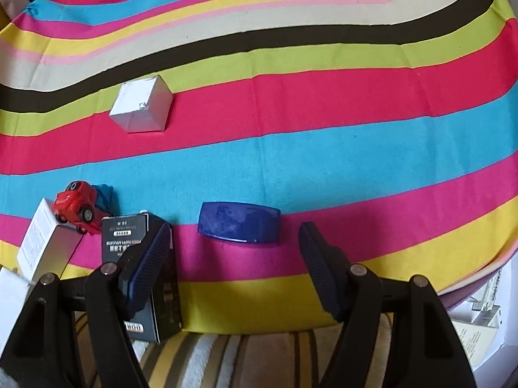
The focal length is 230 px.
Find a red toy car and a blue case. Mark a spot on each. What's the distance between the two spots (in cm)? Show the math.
Red toy car: at (78, 206), depth ≈ 13.5 cm
Blue case: at (239, 221), depth ≈ 13.1 cm
Difference in the image plane ≈ 11.4 cm
Depth difference = 13.5 - 13.1 = 0.4 cm
Total distance = sqrt(difference in the image plane^2 + depth difference^2) = sqrt(11.4^2 + 0.4^2) = 11.4 cm
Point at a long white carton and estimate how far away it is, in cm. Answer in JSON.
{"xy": [44, 244], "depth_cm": 13.9}
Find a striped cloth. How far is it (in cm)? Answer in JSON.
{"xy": [269, 117], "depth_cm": 18.9}
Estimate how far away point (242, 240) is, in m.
0.127
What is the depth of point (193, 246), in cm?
15.6
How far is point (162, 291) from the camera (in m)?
0.122
